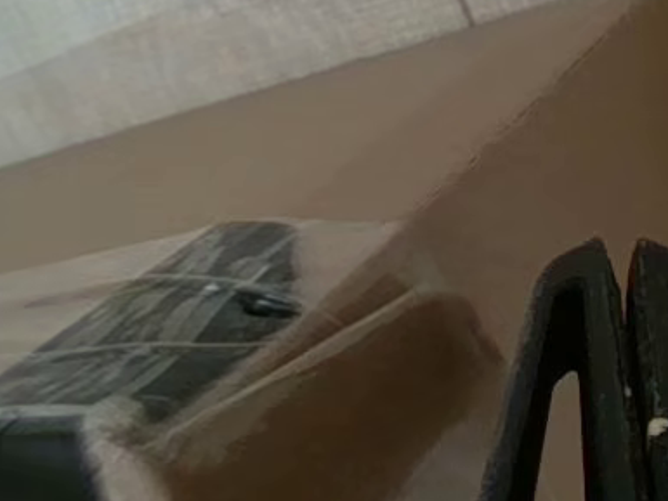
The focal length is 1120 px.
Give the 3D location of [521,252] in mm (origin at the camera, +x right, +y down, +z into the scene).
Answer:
(24, 0, 142)

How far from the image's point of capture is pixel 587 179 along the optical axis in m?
0.154

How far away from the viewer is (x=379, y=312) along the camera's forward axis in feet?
0.407

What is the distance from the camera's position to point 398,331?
12.6 centimetres

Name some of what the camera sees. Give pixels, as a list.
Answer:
- tape (73, 449)

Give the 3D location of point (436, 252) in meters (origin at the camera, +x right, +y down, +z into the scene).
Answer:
(0.012, 0.000, 0.132)

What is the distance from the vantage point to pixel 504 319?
137 mm

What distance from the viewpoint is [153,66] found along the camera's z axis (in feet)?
0.841

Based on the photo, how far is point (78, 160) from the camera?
0.260 metres

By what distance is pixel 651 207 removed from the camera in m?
0.165

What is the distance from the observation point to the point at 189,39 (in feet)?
0.806
